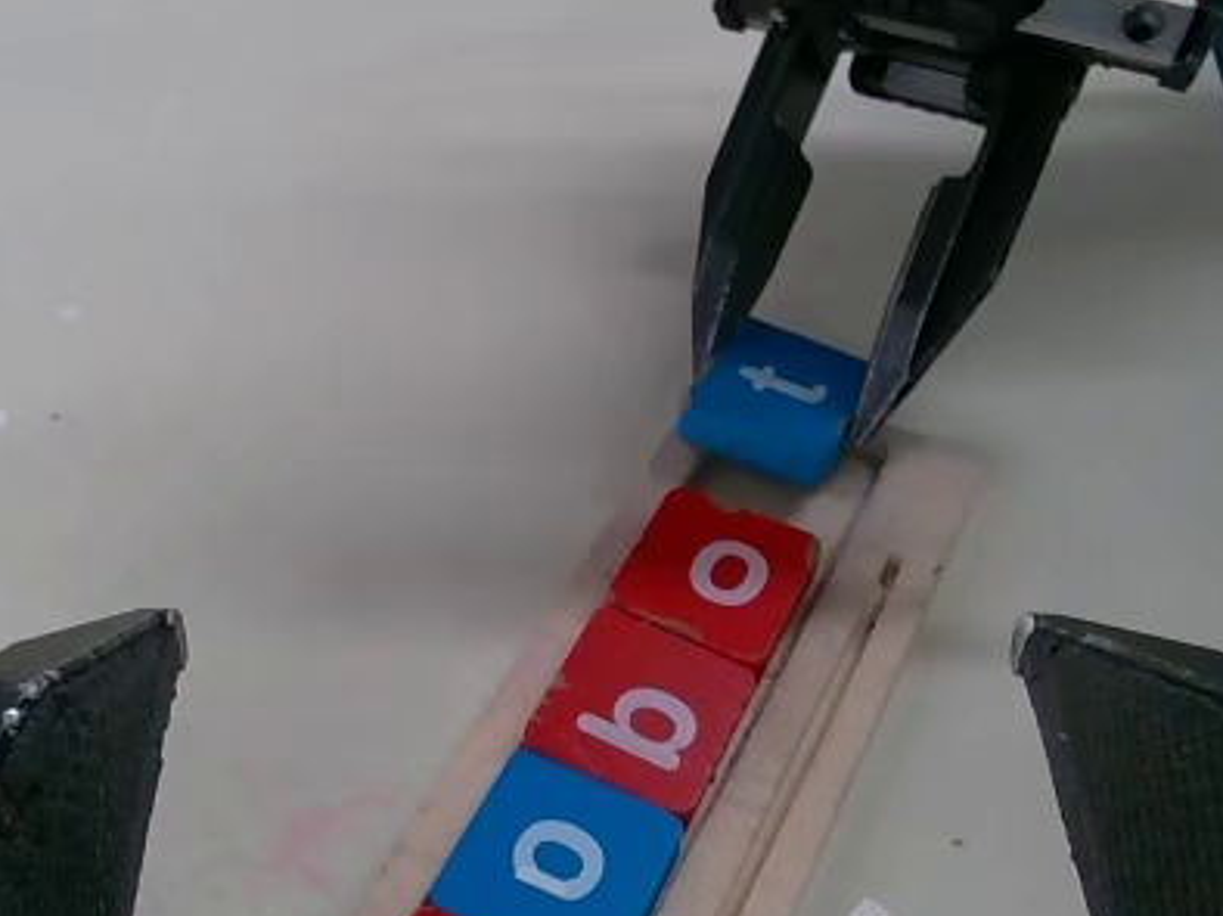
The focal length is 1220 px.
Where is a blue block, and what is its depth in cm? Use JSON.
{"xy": [563, 861], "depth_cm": 18.6}
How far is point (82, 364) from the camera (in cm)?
26.0
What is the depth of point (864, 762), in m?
0.199
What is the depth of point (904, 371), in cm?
22.0
